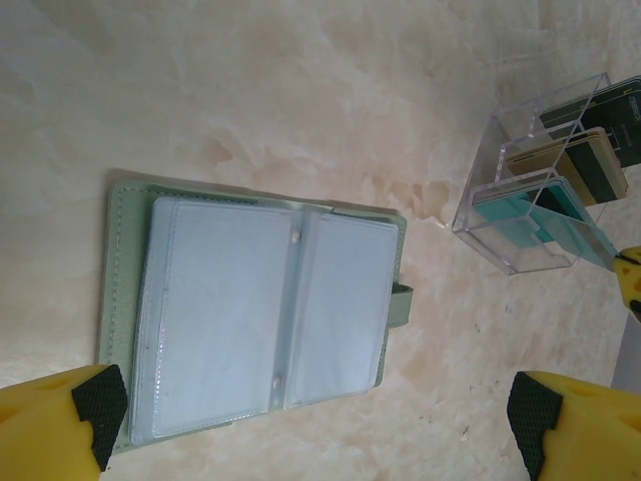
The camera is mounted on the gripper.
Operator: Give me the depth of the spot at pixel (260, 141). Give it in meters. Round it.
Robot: It's about 0.17 m away.
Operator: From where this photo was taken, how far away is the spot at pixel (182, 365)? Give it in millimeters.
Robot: About 154 mm from the camera.
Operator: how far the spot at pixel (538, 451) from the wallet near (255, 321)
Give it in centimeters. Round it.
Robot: ~12 cm
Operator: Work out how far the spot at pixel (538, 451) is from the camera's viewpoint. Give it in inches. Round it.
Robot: Somewhere near 3 in.
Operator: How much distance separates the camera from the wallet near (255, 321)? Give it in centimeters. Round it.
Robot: Around 18 cm.
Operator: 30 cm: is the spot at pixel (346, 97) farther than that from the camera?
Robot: no
